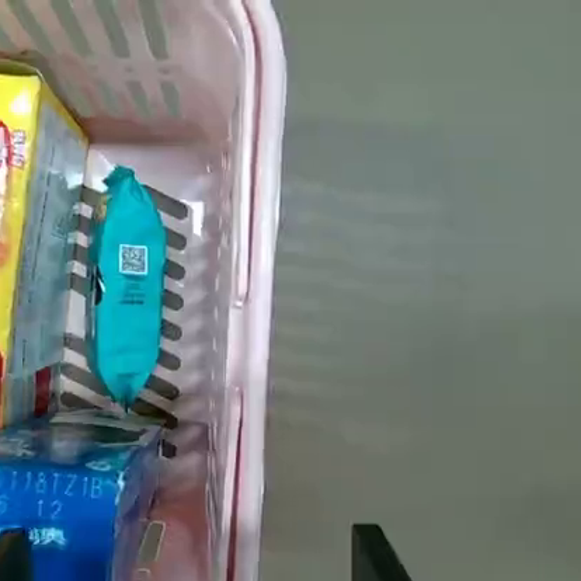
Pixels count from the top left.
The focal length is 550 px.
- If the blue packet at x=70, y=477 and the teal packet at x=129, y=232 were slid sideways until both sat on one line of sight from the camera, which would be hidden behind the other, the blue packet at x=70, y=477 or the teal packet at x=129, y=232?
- the teal packet
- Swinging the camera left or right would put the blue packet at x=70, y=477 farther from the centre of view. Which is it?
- right
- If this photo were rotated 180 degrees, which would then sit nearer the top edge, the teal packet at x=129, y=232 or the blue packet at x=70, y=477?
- the blue packet
